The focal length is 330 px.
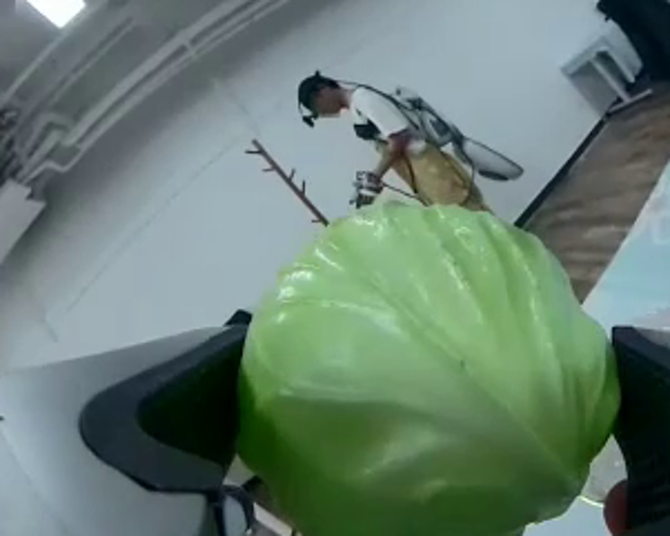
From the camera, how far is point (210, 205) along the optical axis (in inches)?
102.43

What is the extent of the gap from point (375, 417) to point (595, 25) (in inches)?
158.83

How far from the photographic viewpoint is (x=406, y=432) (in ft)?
0.349

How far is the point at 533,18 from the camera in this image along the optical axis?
7.209 ft

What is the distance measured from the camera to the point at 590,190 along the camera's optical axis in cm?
187.6

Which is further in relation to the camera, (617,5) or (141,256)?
(141,256)

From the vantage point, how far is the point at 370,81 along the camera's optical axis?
243.1 cm

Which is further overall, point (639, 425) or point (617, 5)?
point (617, 5)

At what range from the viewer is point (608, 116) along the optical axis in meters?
2.271

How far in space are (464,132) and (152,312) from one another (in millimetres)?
2879

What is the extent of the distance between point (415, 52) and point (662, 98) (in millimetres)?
2166

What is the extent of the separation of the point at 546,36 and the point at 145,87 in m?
3.465

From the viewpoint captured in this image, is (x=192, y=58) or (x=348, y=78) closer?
(x=192, y=58)

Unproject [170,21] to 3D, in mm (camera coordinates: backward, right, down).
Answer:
(-2260, -1472, -1851)

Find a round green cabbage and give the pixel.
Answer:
(426,392)

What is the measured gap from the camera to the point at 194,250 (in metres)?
2.647

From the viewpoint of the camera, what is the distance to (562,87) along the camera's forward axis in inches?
90.02

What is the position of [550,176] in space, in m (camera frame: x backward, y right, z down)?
(-2.420, 1.832, -0.712)
